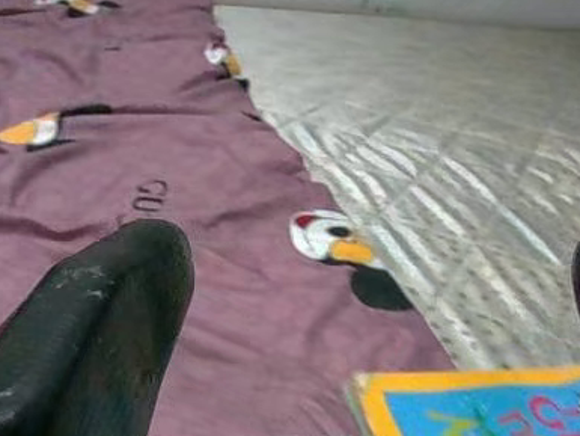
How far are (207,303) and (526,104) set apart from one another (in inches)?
28.24

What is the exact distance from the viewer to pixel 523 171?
0.699 meters

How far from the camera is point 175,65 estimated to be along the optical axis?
2.615 feet

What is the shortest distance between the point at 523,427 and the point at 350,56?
2.738 feet

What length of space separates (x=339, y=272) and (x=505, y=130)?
0.473 meters

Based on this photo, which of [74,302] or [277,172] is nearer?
[74,302]

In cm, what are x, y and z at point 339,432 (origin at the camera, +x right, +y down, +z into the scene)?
(2.3, 10.0, 28.4)

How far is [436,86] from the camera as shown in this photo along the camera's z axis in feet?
3.160

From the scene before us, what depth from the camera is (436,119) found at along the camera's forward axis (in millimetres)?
818

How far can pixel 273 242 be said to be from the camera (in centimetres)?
47.1

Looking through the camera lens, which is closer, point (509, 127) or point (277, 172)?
point (277, 172)

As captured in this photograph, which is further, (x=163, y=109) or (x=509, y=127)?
(x=509, y=127)

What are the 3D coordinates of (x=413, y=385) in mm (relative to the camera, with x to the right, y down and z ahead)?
(70, 94, 339)

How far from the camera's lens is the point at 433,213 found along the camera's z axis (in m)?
0.587

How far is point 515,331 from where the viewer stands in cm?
43.9

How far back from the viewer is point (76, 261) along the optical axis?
0.081 m

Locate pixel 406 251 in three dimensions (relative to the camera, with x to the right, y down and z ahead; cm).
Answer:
(10.0, 2.9, 52.1)

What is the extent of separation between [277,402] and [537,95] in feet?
2.831

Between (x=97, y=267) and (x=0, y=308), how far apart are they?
33.6cm

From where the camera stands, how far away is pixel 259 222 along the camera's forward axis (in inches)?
19.40

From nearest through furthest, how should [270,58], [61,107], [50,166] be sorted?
1. [50,166]
2. [61,107]
3. [270,58]

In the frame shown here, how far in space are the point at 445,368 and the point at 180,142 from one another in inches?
13.42

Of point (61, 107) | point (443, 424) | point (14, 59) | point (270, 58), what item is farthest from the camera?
point (270, 58)
